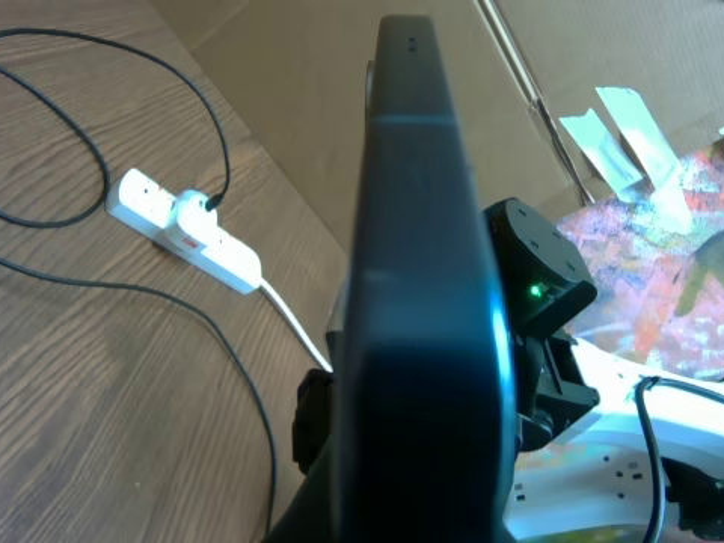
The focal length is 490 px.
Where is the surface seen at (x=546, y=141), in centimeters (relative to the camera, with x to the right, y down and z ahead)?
(31.5, -22.2, 82.7)

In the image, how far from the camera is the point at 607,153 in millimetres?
826

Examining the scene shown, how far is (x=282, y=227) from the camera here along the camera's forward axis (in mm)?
810

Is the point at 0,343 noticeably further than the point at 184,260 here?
No

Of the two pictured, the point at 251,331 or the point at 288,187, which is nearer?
the point at 251,331

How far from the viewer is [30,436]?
357 mm

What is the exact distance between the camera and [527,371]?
28.9 cm

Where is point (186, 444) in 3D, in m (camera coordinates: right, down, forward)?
(-0.165, 0.163, 0.463)

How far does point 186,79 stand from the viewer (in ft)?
2.44

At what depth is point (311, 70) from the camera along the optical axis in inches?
31.85

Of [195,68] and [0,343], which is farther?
[195,68]

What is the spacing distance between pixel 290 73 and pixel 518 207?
0.66 m

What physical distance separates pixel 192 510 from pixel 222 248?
29.2cm

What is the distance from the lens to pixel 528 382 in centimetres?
28.9

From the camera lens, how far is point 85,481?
0.37 meters

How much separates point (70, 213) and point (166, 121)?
0.828 feet

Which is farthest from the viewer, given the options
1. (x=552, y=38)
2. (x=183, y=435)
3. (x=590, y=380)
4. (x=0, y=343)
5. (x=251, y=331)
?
(x=552, y=38)

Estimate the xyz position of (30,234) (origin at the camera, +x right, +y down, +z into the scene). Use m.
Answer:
(-0.288, -0.032, 0.429)

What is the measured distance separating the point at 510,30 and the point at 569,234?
0.39 metres

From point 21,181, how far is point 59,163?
0.05 m

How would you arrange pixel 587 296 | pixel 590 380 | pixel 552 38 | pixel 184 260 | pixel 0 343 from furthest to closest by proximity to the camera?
pixel 552 38 → pixel 184 260 → pixel 0 343 → pixel 590 380 → pixel 587 296

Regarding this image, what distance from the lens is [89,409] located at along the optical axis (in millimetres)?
401

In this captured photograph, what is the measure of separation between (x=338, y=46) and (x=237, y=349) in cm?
50.7
